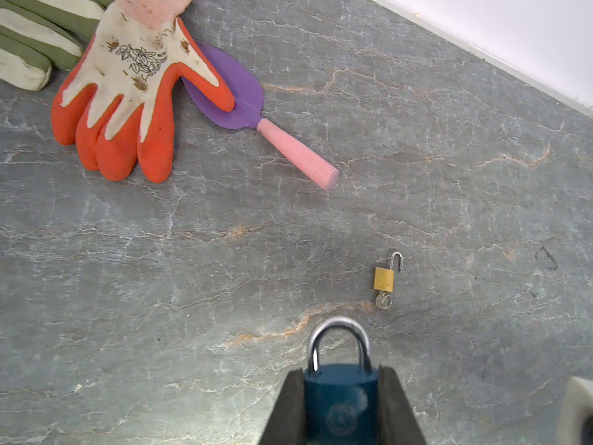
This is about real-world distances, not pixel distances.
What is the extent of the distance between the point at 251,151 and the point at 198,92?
75 mm

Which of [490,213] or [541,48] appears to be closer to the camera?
[490,213]

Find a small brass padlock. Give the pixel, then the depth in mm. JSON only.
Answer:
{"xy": [384, 278], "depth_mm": 315}

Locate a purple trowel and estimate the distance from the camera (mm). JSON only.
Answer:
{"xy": [241, 99], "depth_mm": 330}

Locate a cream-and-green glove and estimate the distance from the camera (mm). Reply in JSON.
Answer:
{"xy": [3, 39], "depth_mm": 294}

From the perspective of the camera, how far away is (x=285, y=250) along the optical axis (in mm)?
311

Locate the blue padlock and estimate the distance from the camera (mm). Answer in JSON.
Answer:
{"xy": [341, 410], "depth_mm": 75}

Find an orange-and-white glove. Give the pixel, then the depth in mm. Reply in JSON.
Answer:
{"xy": [125, 91], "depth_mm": 292}

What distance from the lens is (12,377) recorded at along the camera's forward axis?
253mm

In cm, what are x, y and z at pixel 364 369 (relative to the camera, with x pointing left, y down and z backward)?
(-2.2, 4.4, -8.7)

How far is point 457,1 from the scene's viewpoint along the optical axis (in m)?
0.407

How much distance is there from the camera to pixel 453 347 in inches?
12.79

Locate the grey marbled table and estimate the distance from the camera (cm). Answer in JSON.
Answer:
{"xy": [103, 285], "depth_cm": 27.6}

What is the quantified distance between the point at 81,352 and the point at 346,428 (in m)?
0.276

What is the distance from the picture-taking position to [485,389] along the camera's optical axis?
322 millimetres

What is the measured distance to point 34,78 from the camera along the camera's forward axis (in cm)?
29.2

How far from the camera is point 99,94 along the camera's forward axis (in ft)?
0.933

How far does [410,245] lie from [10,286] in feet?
1.271

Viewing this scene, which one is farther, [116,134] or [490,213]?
[490,213]

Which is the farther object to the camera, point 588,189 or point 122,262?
point 588,189

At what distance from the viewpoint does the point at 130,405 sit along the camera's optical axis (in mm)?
261

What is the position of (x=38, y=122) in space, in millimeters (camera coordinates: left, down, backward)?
(231, -85, -294)

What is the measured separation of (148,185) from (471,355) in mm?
415
